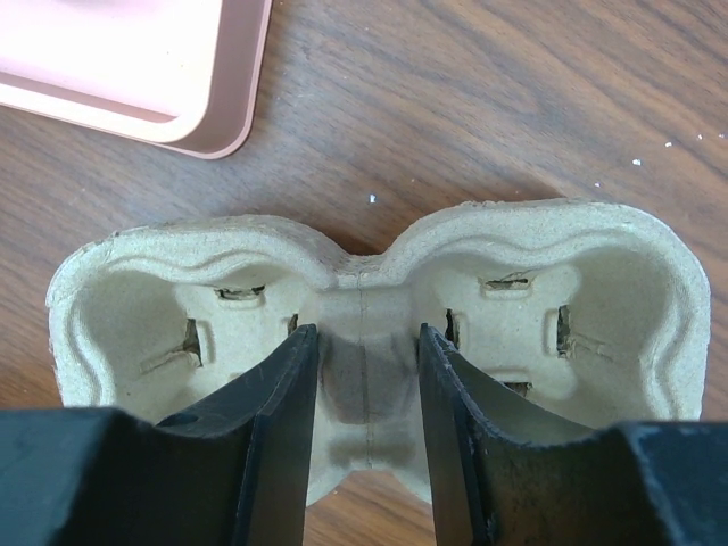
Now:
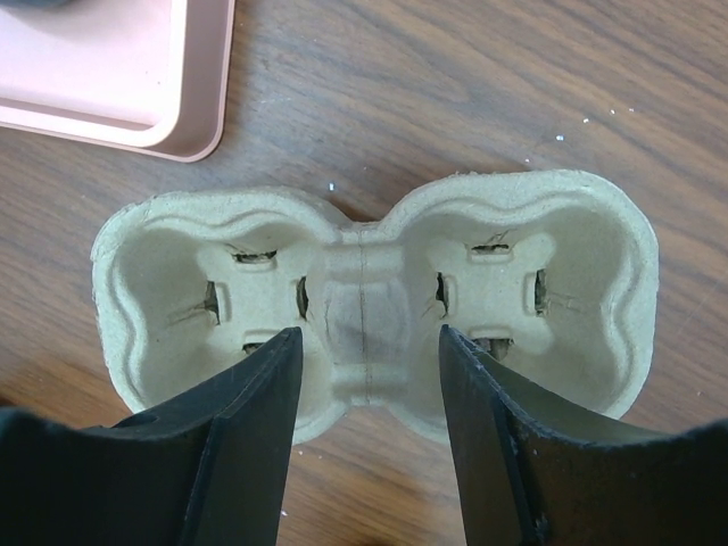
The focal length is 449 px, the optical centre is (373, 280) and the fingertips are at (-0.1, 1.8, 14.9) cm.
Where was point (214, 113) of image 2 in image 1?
[243, 107]
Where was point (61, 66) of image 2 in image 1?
[65, 37]
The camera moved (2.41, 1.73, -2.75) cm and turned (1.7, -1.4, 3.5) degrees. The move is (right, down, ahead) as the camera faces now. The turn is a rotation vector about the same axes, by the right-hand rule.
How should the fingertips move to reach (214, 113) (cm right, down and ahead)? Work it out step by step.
Same point in image 1: (243, 107)
Lens distortion: small
With the camera's turn undone = (243, 107) rotated by (-1.7, 1.4, -3.5) degrees = (246, 131)
Parallax in x = 246 - 214 = 32 px
Pixels from centre = 246 - 373 = -127 px
Depth = (focal length · move right - pixels from centre · move ahead) / parallax = (449 · 2.41 - (-127) · (-2.75)) / 32 = (1082.09 - 349.25) / 32 = 732.84 / 32 = 22.9 cm
Right of the camera = (x - centre x) · depth / focal length = (214 - 373) · 22.9 / 449 = -8.1 cm
Down from the camera = (y - centre y) · depth / focal length = (113 - 280) · 22.9 / 449 = -8.5 cm
Offset = (right, down, depth) - fingertips = (-8.1, -8.5, 22.9) - (-0.1, 1.8, 14.9) = (-8.0, -10.3, 8.0) cm
Between the fingers? no
